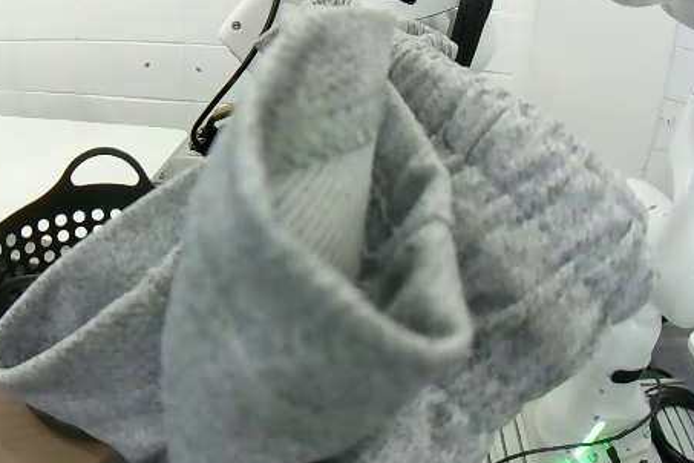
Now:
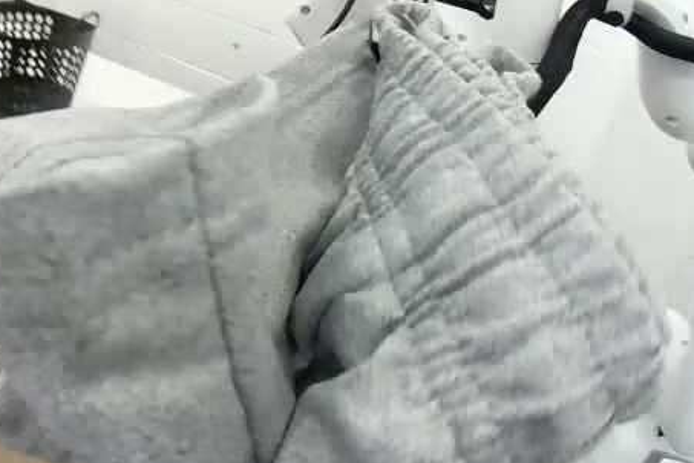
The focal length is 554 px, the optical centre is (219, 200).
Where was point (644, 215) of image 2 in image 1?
[602, 95]
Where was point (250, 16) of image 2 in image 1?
[150, 31]
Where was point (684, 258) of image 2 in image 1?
[658, 124]
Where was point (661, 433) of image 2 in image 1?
[660, 312]
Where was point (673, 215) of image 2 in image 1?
[632, 86]
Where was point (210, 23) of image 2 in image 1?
[116, 50]
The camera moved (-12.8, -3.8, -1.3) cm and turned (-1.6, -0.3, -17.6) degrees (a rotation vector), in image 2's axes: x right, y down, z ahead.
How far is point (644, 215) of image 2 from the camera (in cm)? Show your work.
Same point in image 1: (602, 95)
Lens distortion: too large to triangulate
Depth ≈ 144.5 cm
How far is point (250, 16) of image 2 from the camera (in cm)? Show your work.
Same point in image 1: (150, 31)
Lens distortion: too large to triangulate
Depth ≈ 166.7 cm
